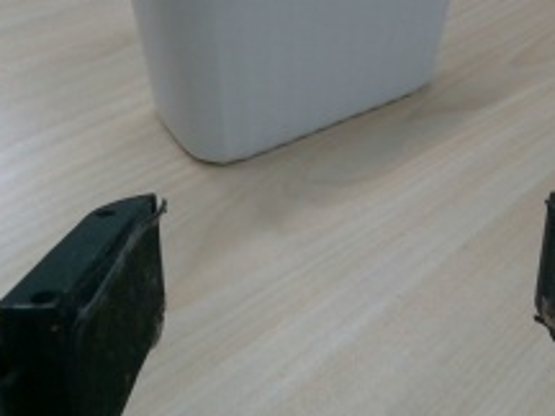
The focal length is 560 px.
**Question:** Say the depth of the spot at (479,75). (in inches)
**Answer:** about 12.3 in

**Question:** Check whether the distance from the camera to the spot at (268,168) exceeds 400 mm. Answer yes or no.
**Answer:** no

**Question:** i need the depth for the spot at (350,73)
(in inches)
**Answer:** about 9.9 in

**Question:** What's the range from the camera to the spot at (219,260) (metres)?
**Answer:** about 0.221 m

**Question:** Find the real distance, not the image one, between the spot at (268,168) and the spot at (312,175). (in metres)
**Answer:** about 0.021 m

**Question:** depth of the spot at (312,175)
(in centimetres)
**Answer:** about 25.5 cm

